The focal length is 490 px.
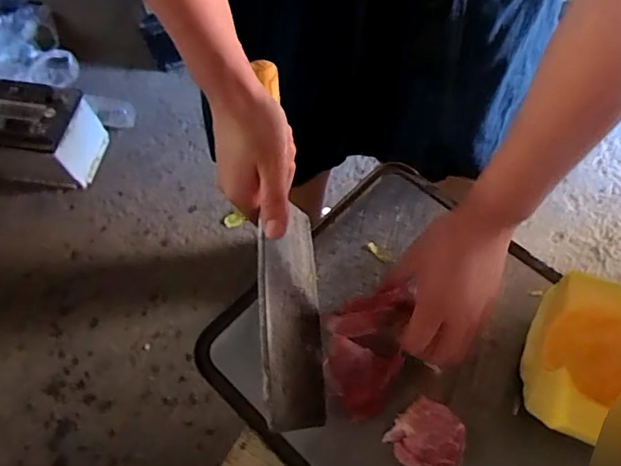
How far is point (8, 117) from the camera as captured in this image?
108.5 cm

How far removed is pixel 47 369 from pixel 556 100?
1015 mm

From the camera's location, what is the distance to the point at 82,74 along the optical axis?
1.422 metres

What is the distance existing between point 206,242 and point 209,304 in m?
0.146

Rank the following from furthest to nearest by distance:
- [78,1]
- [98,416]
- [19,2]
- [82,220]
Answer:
1. [78,1]
2. [19,2]
3. [82,220]
4. [98,416]

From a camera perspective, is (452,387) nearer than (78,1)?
Yes

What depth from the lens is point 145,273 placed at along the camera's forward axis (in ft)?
3.564

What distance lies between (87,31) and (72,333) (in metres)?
1.014

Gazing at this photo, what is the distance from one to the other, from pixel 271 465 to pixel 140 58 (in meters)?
1.481

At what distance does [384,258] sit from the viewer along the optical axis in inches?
19.68

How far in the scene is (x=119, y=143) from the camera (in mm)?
1257

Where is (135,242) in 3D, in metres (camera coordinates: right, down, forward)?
(-0.394, 0.021, 1.116)

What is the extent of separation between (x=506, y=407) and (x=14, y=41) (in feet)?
5.087

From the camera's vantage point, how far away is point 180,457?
900 mm

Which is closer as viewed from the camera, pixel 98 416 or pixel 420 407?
pixel 420 407

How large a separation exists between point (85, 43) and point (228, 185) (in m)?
1.421

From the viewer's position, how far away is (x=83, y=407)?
0.951 m

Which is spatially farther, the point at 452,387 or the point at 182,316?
the point at 182,316

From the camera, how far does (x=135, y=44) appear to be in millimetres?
1595

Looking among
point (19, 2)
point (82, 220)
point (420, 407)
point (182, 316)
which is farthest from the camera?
point (19, 2)

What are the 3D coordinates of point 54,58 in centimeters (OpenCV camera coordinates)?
(-66.3, -45.3, 129.5)

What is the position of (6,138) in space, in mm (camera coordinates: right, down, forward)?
(-646, -200, 1061)

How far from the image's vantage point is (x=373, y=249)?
0.502 m
